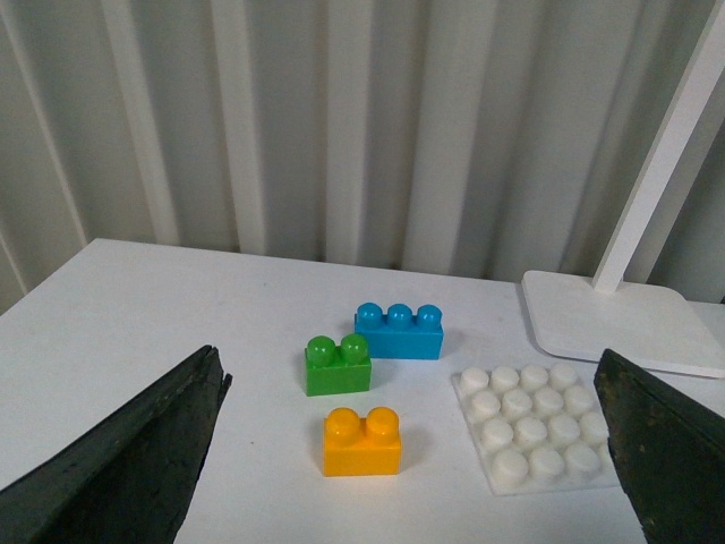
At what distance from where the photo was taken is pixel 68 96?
2.138 feet

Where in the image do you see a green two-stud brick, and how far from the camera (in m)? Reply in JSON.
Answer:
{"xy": [338, 365], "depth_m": 0.440}

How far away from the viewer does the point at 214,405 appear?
94mm

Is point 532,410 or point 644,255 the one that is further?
point 644,255

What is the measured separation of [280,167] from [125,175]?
265 mm

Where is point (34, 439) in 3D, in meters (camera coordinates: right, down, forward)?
(-0.292, 0.143, 0.401)

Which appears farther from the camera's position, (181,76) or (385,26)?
(181,76)

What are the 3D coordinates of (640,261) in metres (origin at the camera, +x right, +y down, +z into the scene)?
(0.402, -0.026, 0.644)

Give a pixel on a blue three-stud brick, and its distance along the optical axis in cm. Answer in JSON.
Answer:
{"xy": [399, 331], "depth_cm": 48.8}

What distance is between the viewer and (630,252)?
57.3 cm

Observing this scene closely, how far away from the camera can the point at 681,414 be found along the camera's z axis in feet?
0.25

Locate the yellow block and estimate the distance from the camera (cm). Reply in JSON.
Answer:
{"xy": [363, 443], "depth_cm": 36.7}

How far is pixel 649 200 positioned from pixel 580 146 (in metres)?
0.11

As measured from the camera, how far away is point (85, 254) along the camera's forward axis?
64.6 centimetres

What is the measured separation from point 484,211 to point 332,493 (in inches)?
18.43

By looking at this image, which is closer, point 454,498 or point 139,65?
point 454,498

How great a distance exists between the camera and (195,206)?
0.73 m

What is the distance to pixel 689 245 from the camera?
25.91 inches

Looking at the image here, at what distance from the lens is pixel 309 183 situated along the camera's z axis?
2.273ft

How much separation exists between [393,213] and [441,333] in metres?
0.26
